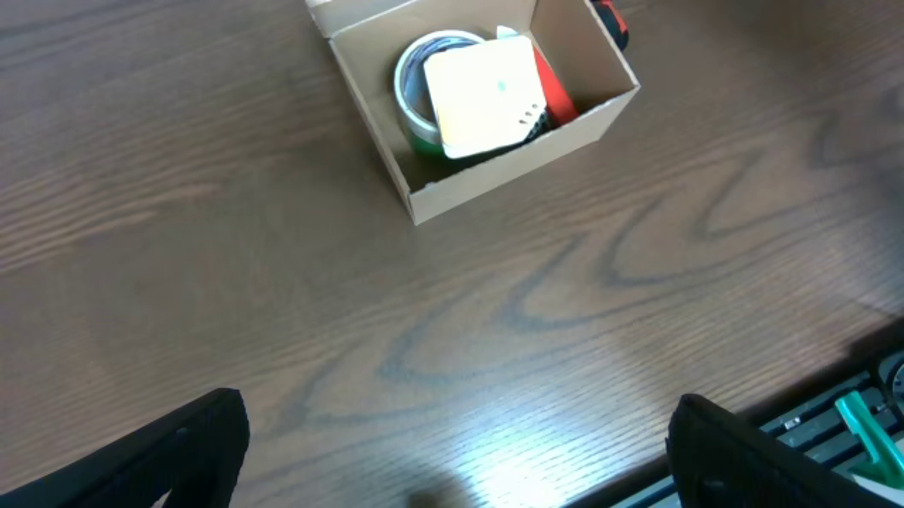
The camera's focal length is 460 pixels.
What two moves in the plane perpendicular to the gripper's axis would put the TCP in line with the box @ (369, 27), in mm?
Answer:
It's 65 mm to the left and 74 mm up.
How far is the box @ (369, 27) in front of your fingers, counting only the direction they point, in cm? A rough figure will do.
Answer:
About 32 cm along the axis.
